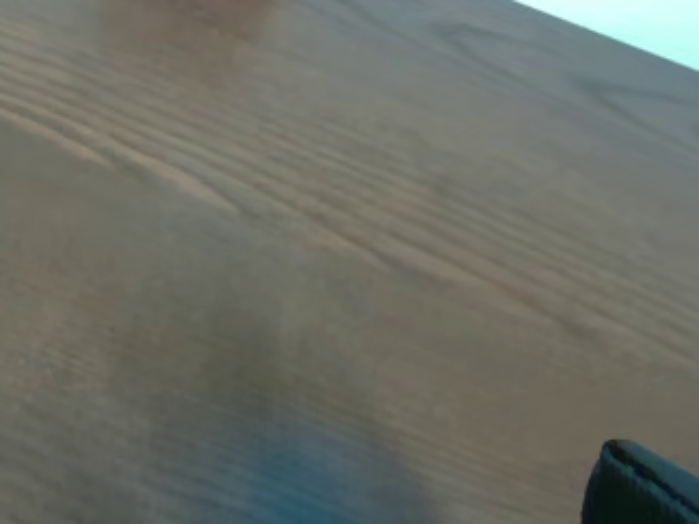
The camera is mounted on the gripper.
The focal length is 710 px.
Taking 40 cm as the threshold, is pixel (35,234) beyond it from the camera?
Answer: No
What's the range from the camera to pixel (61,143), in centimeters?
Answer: It's 30.8 cm away.
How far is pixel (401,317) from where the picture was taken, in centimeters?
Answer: Estimated at 31.5 cm.
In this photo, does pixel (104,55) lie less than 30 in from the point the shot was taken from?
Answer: Yes
